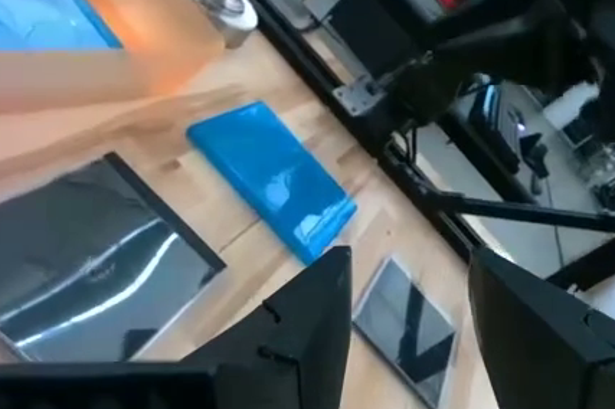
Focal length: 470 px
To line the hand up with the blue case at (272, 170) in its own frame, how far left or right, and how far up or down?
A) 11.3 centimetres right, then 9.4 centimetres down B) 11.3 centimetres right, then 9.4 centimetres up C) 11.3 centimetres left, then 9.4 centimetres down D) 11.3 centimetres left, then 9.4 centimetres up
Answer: C
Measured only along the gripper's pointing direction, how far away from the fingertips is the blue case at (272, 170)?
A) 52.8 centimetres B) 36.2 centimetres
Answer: B
